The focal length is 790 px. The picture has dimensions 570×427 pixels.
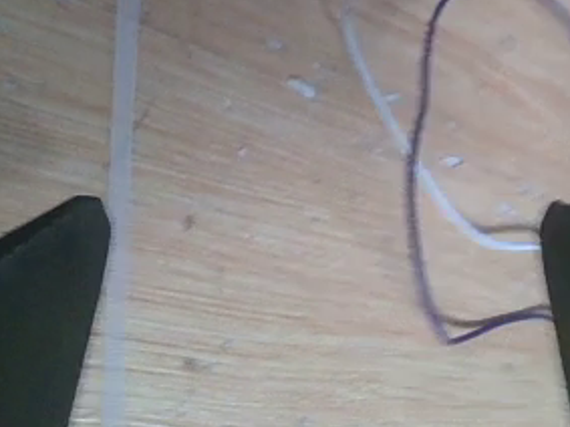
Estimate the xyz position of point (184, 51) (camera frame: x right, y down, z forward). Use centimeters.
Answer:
(-2.3, -3.7, 17.7)

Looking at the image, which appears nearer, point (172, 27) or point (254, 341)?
point (172, 27)

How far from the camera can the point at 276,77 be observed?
189mm

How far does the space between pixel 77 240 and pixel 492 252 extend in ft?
0.451

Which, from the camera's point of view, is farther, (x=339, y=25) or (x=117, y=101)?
(x=339, y=25)

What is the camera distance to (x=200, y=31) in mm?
178

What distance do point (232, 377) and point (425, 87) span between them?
9.1 cm

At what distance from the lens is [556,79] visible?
236 millimetres

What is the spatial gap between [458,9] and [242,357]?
0.109 metres

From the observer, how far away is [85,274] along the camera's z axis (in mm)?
140

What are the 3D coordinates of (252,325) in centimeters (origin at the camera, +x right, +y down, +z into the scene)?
(-0.8, 2.7, 19.8)

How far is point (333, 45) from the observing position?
0.196m

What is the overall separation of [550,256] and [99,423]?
105 mm

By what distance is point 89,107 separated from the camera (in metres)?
0.169

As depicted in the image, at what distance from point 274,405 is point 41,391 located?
0.092 metres

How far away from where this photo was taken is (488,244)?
0.232 meters

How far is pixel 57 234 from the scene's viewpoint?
0.413 ft

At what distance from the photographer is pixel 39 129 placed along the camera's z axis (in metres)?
0.165

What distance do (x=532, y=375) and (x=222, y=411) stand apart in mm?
106

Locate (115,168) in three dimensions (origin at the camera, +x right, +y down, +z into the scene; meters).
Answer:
(-0.037, -0.010, 0.174)

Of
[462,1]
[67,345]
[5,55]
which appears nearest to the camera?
[67,345]

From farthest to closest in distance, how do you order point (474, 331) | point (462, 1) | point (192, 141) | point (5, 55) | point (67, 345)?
1. point (474, 331)
2. point (462, 1)
3. point (192, 141)
4. point (5, 55)
5. point (67, 345)

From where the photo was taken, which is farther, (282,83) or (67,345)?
(282,83)
